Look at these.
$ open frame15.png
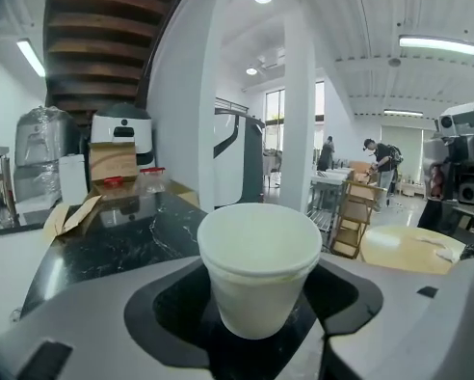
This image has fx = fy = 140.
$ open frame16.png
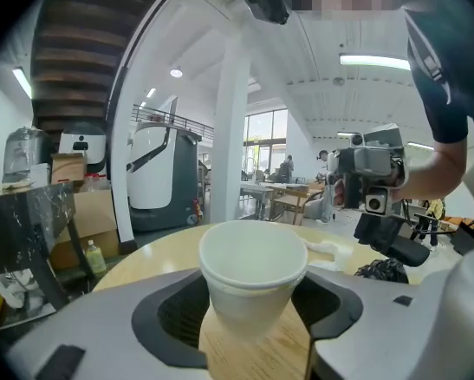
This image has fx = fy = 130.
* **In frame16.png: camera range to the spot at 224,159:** 1.2 meters.
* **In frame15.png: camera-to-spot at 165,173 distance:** 1.1 meters.
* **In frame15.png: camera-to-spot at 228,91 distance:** 6.3 meters.
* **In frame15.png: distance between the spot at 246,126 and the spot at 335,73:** 2.3 meters.
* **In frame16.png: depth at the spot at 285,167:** 4.0 meters.
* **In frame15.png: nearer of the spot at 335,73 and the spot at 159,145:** The spot at 159,145.
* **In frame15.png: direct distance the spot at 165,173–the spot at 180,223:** 0.9 meters.
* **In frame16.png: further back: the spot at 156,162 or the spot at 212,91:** The spot at 212,91.
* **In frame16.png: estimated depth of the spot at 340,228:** 2.1 meters.
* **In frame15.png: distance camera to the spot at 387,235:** 0.4 meters.
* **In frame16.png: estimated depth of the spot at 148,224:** 1.1 meters.
